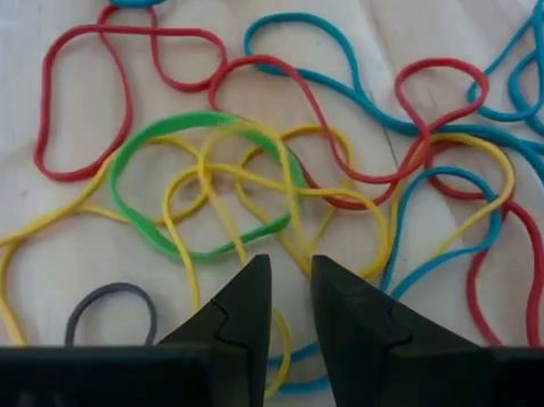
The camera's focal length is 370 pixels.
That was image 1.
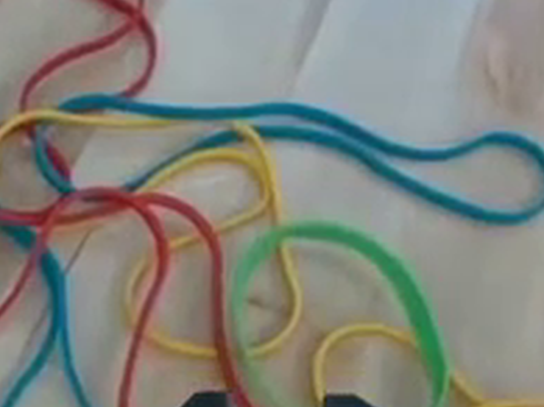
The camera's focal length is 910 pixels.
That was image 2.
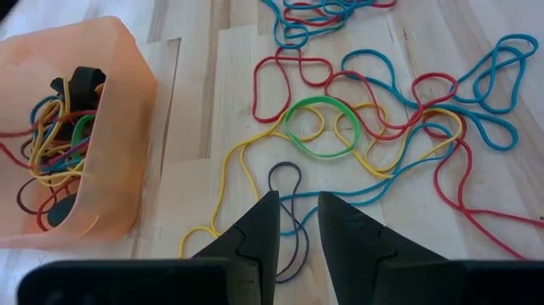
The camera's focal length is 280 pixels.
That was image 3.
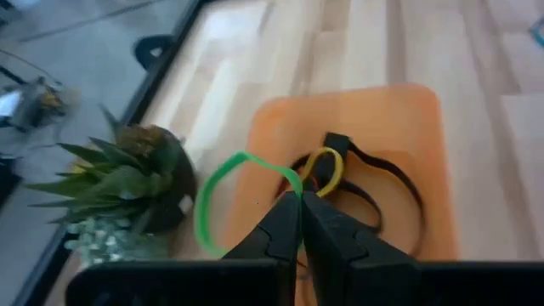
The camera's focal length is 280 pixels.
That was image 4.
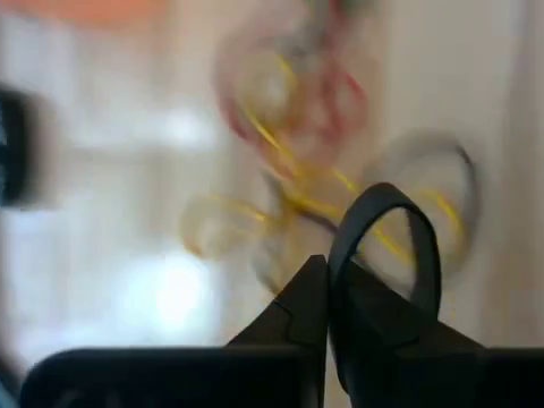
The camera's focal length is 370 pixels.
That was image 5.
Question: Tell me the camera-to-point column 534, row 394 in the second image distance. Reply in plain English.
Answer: It's 9.3 inches away.

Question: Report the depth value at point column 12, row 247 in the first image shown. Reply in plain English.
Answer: 4.5 inches.

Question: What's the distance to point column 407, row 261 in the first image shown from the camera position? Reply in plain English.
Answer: Maybe 4.7 inches.

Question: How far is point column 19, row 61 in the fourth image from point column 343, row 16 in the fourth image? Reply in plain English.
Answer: About 164.1 inches.

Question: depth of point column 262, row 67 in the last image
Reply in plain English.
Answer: I'd estimate 7.0 inches.

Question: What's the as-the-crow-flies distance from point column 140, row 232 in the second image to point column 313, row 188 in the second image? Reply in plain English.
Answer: About 2.0 inches.

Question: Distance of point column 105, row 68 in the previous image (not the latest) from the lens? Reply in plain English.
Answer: Depth: 96.0 inches.

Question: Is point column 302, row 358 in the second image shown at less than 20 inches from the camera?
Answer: Yes

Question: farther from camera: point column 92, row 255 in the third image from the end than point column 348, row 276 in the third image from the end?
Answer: Yes

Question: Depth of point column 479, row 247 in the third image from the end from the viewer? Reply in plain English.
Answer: 6.8 inches.

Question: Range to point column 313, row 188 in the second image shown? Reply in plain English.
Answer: Looks like 10.0 inches.

